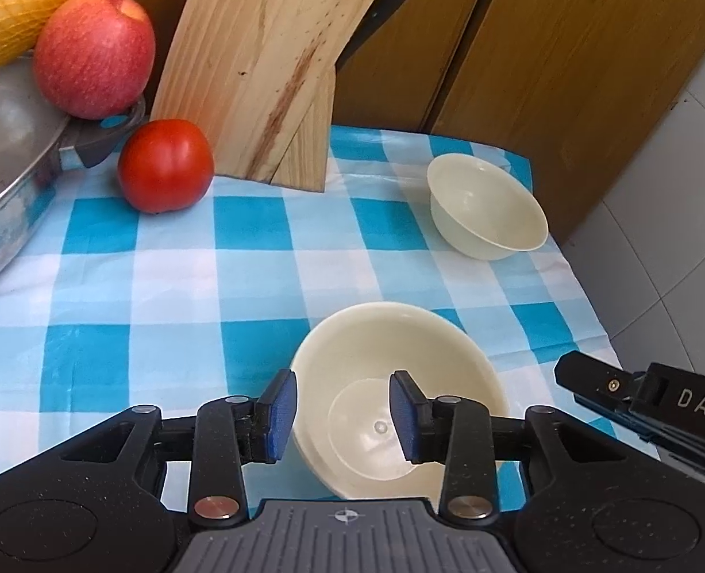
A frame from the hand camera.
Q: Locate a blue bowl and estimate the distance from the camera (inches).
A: can't see any blue bowl
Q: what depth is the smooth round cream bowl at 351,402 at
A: 9.4 inches
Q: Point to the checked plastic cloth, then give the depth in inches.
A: 77,307, 8.8 inches
